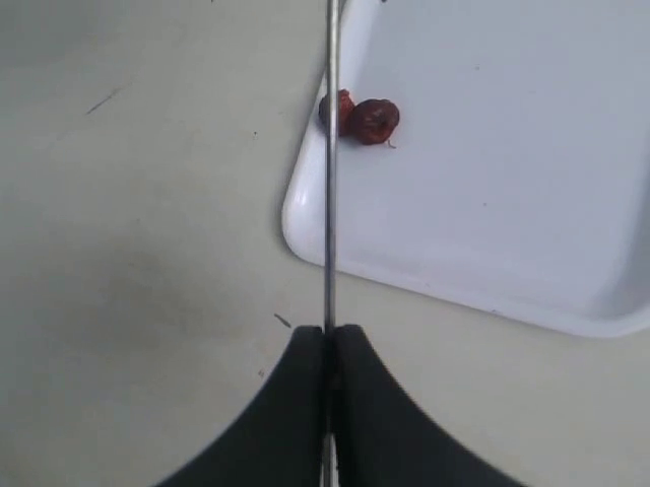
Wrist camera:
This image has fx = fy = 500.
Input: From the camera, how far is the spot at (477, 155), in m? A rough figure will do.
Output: 0.25 m
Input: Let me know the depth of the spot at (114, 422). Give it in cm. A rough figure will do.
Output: 34 cm
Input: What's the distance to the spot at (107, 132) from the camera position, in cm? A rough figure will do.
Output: 44 cm
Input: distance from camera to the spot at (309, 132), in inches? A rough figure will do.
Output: 12 in
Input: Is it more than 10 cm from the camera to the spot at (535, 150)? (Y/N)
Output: Y
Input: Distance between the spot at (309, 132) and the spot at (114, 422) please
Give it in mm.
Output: 236 mm
